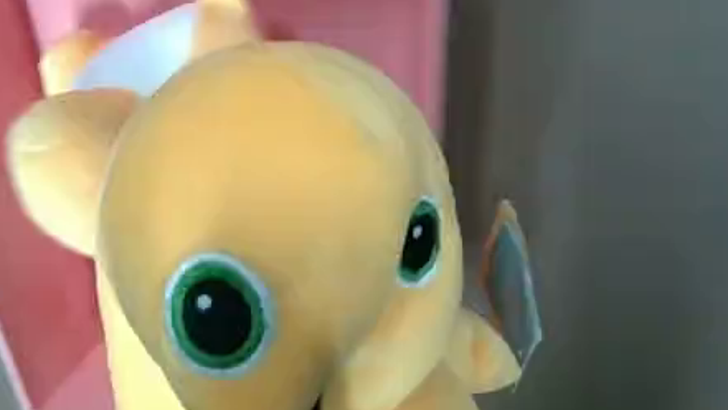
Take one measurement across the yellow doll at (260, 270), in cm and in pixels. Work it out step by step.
Real span ~ 8.3 cm
Edges: (106, 334), (451, 193)
Span in pixels = sqrt((451 - 106)**2 + (334 - 193)**2) = 373 px
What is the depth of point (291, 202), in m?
0.119
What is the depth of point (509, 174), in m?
0.382
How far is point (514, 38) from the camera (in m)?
0.344
